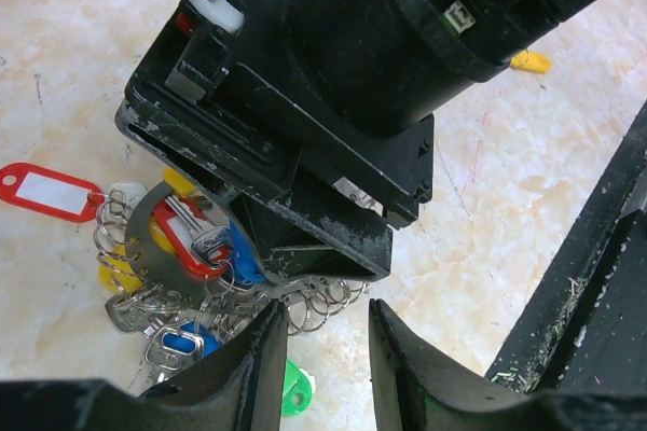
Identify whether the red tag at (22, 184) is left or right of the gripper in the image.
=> Pretty sure it's left.
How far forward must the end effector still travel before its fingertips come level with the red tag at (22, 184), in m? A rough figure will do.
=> About 0.07 m.
